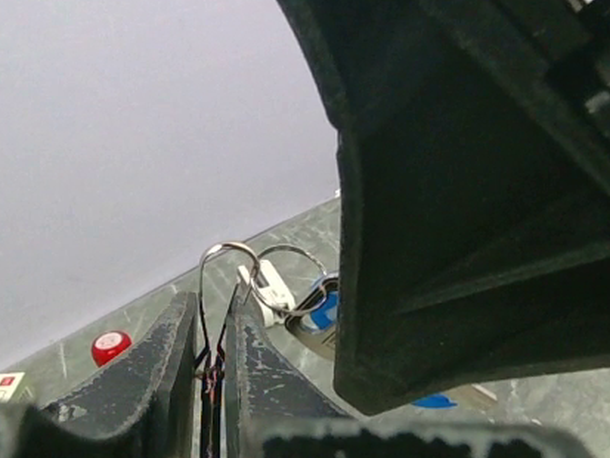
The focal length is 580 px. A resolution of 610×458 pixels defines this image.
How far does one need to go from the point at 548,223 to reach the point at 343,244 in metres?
0.032

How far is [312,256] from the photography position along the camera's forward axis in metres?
0.717

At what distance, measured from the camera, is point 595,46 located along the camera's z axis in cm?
6.5

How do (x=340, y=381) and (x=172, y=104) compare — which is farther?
(x=172, y=104)

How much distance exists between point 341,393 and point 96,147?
1.965 feet

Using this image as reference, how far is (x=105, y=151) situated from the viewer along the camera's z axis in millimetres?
632

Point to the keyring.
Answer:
(229, 253)

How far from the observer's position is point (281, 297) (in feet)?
1.975

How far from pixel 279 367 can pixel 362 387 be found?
0.052ft

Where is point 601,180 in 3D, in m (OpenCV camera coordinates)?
(0.035, -0.006, 0.073)

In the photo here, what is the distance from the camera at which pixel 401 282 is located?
0.109 m

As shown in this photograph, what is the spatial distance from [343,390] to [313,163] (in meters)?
0.786

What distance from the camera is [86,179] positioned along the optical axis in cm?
62.6

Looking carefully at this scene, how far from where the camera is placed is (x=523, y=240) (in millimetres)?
94

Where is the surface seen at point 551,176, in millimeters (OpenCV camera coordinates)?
(36, -8, 90)

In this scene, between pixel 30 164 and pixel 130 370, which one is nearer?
pixel 130 370

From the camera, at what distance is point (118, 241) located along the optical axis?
2.218ft
